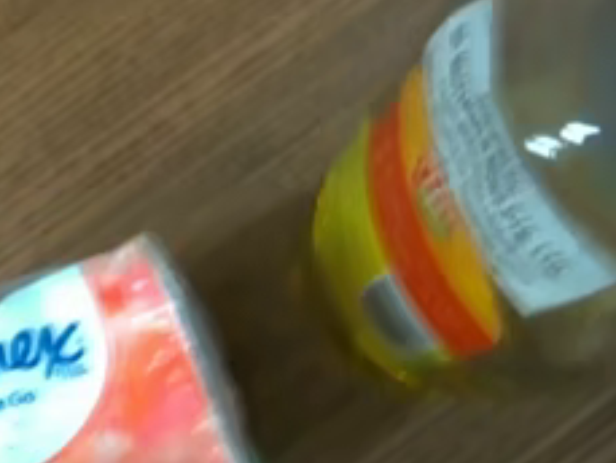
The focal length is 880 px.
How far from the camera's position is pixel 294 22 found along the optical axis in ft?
0.81

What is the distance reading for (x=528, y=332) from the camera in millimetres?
124

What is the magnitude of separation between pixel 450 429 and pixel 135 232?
96 millimetres

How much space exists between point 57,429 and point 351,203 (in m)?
0.08

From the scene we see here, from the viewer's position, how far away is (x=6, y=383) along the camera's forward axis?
11.0cm

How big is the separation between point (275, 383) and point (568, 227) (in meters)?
0.13

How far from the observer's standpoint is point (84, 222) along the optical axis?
229 millimetres

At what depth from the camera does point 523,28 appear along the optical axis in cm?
10.6

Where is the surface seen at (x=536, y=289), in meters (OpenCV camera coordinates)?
(0.027, 0.007, 0.113)

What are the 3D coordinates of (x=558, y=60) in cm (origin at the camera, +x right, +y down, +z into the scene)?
(2.6, -1.8, 10.0)

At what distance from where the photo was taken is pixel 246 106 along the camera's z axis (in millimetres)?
240

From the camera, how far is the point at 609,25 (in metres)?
0.09

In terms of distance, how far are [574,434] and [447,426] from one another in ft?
0.11

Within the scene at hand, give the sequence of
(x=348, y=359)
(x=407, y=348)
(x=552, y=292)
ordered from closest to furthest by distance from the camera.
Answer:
(x=552, y=292) → (x=407, y=348) → (x=348, y=359)

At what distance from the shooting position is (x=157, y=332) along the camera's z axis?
0.12 metres

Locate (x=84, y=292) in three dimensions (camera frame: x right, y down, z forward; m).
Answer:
(-0.030, 0.008, 0.115)

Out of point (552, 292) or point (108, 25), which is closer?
point (552, 292)

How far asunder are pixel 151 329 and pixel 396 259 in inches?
1.99

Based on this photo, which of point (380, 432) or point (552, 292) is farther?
point (380, 432)

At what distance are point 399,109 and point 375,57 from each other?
0.364 ft

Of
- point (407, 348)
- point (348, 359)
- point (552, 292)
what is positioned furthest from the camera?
point (348, 359)

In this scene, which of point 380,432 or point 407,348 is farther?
point 380,432

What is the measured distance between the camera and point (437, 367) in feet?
0.56
